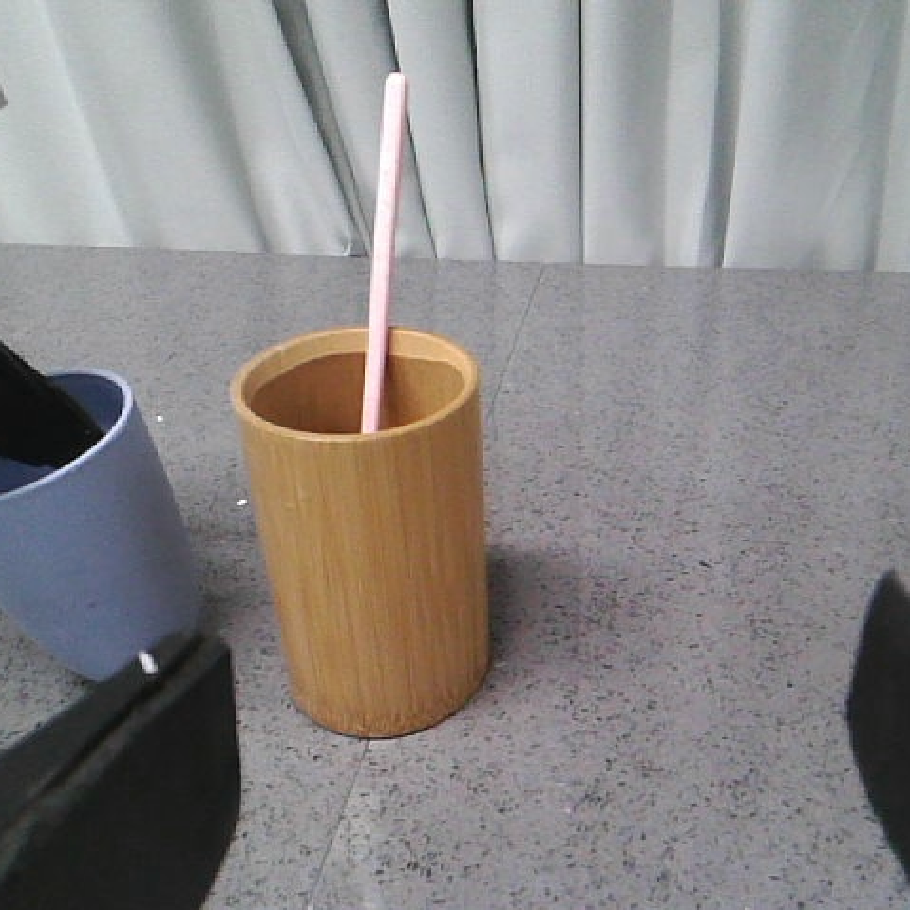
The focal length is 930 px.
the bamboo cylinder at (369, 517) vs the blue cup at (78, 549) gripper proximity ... The bamboo cylinder
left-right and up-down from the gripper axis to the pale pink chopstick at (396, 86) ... Left: 4.8 centimeters, up: 6.9 centimeters
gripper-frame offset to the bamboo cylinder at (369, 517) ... Left: 5.0 centimeters, down: 5.5 centimeters, forward: 16.5 centimeters
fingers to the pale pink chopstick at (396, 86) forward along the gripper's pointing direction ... 25.5 centimeters
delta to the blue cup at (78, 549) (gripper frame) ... Left: 15.9 centimeters, down: 8.3 centimeters, forward: 19.6 centimeters
